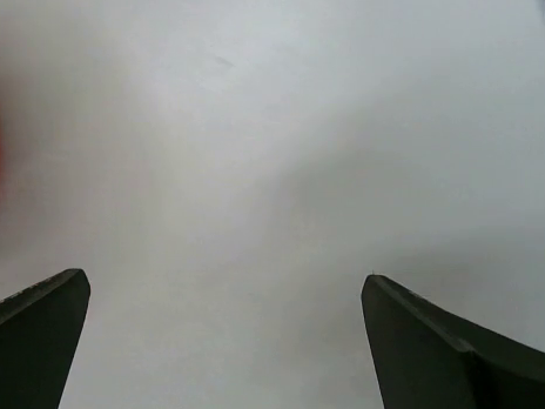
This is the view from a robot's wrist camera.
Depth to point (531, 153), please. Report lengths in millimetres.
Approximately 306 mm
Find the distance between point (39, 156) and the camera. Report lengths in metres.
Approximately 0.357 m
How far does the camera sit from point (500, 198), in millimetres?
Approximately 313 mm
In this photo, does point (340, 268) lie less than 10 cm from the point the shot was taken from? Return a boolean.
False
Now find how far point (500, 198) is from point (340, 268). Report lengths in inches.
Approximately 4.6 in
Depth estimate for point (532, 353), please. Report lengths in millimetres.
Approximately 85 mm
